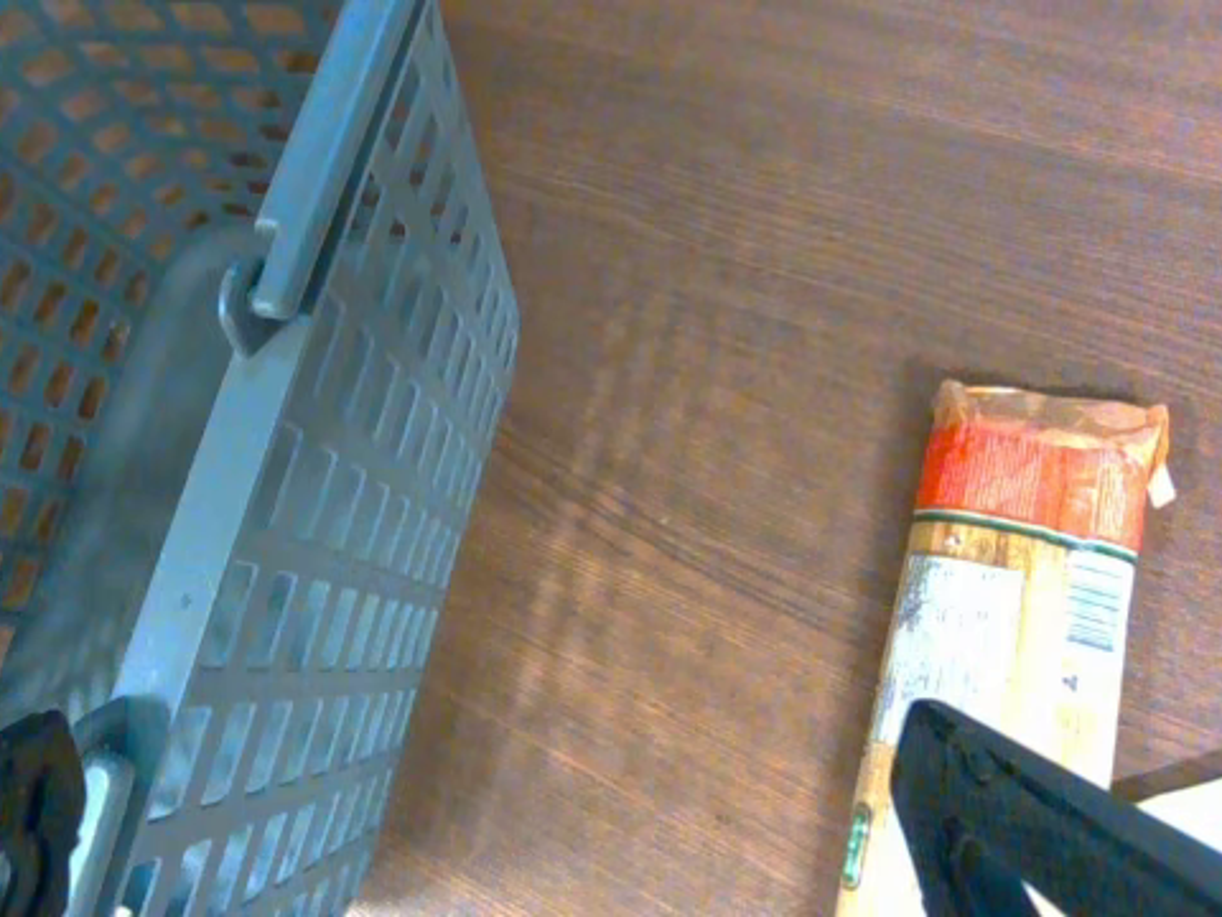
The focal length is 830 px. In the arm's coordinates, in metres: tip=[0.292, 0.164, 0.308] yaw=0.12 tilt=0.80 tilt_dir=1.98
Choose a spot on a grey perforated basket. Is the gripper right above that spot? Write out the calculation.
Grey perforated basket: pixel (36, 202)
Going straight down, the gripper lands at: (678, 729)
Gap right in the image ≈ -0.283 m
Gap up in the image ≈ 0.241 m
Image right, in the arm's axes = (cos(yaw), sin(yaw)) = (cos(0.12), sin(0.12)) = (0.993, 0.120)
Image up, in the arm's axes = (-sin(yaw), cos(yaw)) = (-0.120, 0.993)
Move = gap right × image right + gap up × image up = -0.283 × (0.993, 0.120) + 0.241 × (-0.120, 0.993) = (-0.310, 0.205) m
Goal = tip + move = (0.292, 0.164) + (-0.310, 0.205) = (-0.018, 0.369) m
Length of the move = √((-0.310)² + 0.205²) = 0.372 m
Lined up (within 0.02 m)? 0.372 ≥ 0.02, so no
